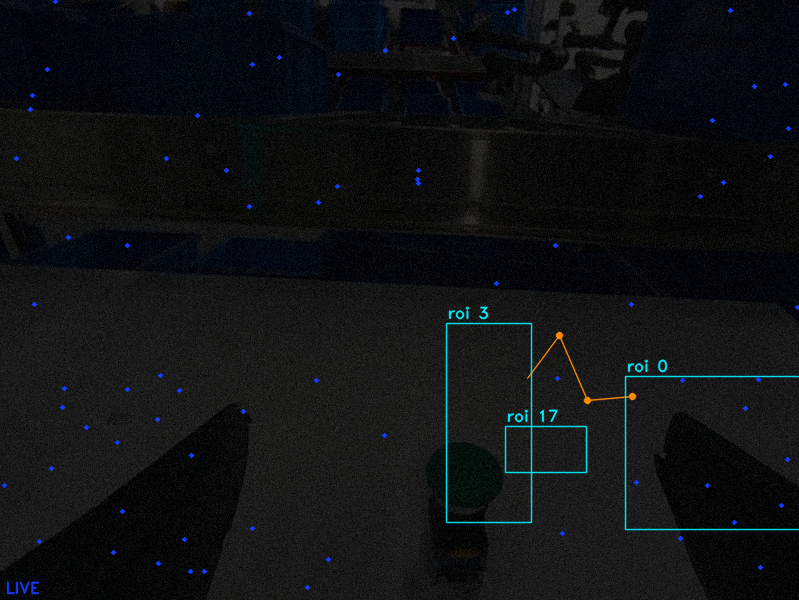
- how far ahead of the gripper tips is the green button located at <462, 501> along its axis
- 82 mm
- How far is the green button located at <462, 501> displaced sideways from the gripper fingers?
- 16 mm right
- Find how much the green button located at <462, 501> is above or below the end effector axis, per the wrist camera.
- 125 mm down
